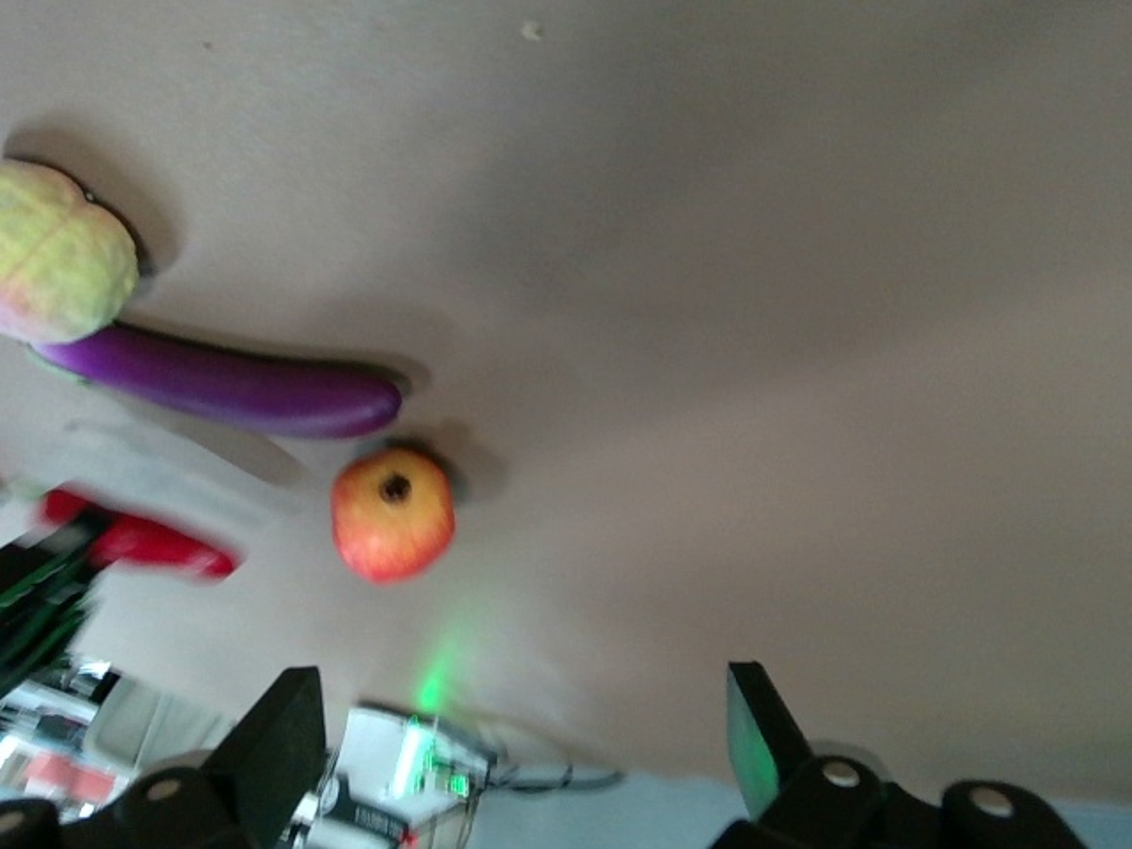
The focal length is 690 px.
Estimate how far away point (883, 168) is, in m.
0.22
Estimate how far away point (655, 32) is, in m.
0.20
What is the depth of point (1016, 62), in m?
0.19
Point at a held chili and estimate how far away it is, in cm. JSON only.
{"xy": [144, 540], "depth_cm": 49.7}
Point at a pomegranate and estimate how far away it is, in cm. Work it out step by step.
Position in the image: (393, 513)
Endpoints: (393, 446), (393, 582)
Apparent size = 582 - 446 = 136 px
True size ≈ 7.8 cm
Depth = focal length × true size / apparent size = 690 × 7.8 / 136 = 39.6 cm
